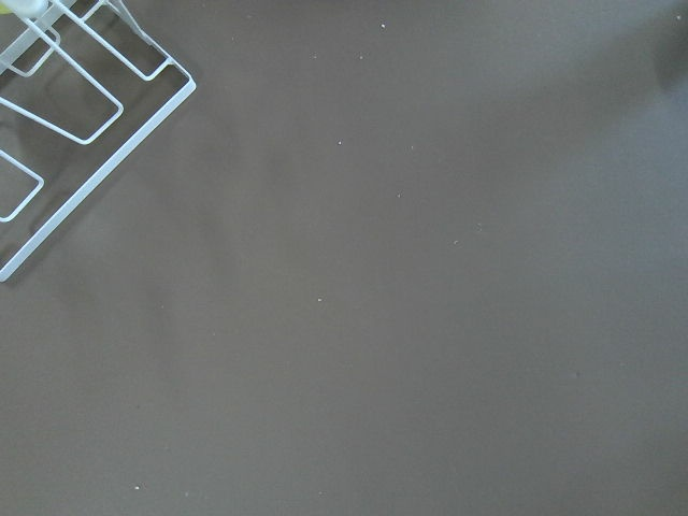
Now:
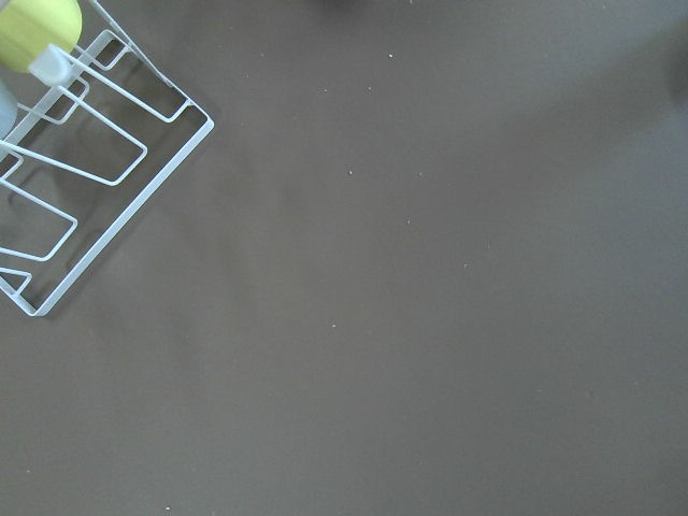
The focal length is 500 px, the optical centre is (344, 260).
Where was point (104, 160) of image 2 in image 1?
[75, 118]
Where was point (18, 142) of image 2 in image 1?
out of view
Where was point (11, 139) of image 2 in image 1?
out of view
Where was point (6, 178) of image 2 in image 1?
out of view
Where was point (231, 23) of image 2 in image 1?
out of view
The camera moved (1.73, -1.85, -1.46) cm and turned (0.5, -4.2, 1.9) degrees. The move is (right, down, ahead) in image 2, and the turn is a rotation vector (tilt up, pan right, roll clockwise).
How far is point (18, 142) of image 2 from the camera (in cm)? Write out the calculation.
In image 1: out of view, so can't triangulate
Depth by eye ≈ 45.2 cm
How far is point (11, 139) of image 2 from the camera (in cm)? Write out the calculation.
In image 1: out of view, so can't triangulate
Depth by eye ≈ 44.5 cm
